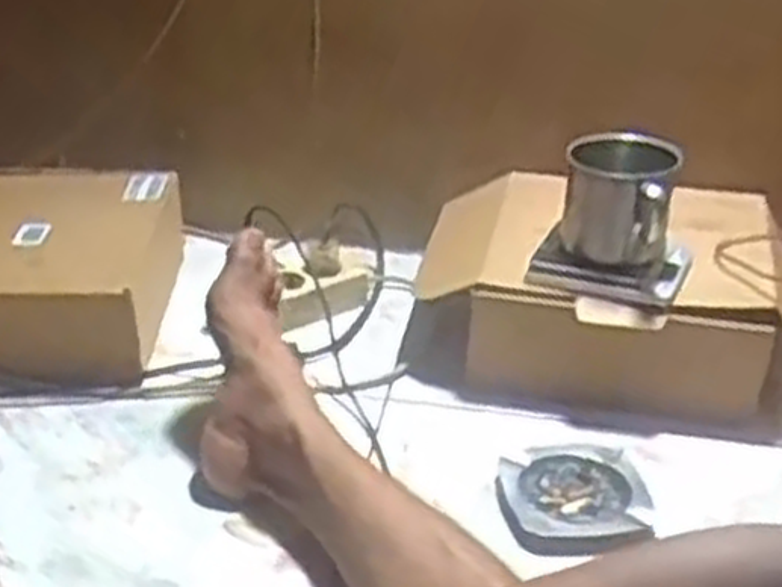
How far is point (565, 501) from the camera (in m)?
0.925
